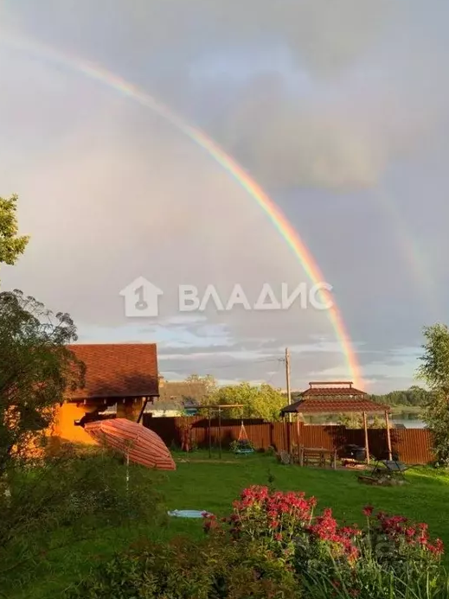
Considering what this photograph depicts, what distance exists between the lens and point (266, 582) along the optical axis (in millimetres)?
4588

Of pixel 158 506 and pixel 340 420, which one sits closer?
pixel 158 506

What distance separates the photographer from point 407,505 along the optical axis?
1367cm

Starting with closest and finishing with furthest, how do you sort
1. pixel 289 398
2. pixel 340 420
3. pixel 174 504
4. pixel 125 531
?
pixel 125 531
pixel 174 504
pixel 289 398
pixel 340 420

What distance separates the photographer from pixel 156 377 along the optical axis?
27.1 meters

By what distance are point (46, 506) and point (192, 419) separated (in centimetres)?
2666

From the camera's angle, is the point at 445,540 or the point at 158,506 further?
the point at 445,540

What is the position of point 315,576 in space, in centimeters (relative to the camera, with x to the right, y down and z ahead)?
(91, 278, 546)

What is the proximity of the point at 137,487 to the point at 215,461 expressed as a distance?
1829 cm

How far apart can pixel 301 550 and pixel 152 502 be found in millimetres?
1792

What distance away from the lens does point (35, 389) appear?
5.10 metres

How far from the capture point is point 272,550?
19.5 ft

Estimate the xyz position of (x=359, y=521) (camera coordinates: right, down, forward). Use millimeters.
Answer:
(2658, 4384, 10700)

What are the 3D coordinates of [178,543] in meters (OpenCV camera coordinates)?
(-0.44, 2.34, 5.22)

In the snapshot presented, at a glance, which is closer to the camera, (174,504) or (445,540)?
(445,540)

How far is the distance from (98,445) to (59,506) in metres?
1.52

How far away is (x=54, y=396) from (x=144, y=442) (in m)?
12.4

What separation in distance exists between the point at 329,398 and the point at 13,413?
22.2 meters

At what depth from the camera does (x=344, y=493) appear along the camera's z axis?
1490cm

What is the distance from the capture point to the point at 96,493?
5210 millimetres

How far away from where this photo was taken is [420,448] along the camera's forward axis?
83.2ft

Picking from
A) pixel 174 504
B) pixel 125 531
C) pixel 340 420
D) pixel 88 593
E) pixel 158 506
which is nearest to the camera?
pixel 88 593

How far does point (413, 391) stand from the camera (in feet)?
80.2
